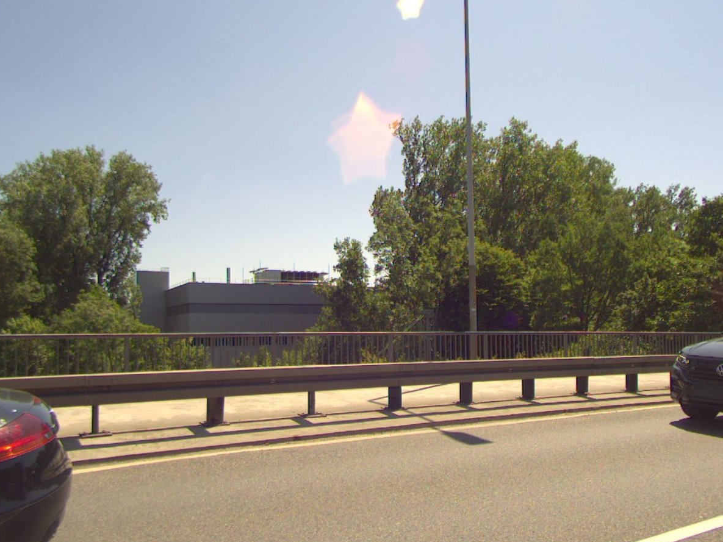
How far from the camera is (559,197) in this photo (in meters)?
69.5

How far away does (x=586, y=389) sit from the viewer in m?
10.5

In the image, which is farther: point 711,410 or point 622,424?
point 711,410

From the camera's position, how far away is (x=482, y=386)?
10.6 m

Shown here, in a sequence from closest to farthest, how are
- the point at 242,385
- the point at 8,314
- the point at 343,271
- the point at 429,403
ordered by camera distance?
1. the point at 242,385
2. the point at 429,403
3. the point at 343,271
4. the point at 8,314

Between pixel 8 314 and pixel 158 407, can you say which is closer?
pixel 158 407

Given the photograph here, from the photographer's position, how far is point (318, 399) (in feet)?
29.3

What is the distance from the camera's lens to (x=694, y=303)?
30.8 m

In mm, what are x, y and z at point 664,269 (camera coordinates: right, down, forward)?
(18745, -71, 37860)

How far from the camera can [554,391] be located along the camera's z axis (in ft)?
33.3

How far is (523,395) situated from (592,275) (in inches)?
1470

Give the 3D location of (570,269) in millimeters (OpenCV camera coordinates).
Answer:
(16546, -98, 48271)

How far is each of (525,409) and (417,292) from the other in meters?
37.4

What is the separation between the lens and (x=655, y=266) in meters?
38.5

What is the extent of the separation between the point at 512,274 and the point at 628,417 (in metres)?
48.4

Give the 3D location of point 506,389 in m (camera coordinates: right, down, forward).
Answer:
(2.48, 1.96, 10.28)

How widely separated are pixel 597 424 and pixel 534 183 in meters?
63.2

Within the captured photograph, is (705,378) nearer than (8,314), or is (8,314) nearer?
(705,378)

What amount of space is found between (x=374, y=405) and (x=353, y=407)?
1.28 ft

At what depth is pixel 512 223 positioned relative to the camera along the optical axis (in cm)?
7281

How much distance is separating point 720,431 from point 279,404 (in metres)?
5.71

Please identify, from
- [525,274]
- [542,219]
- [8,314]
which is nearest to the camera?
[525,274]

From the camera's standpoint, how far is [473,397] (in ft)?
30.7
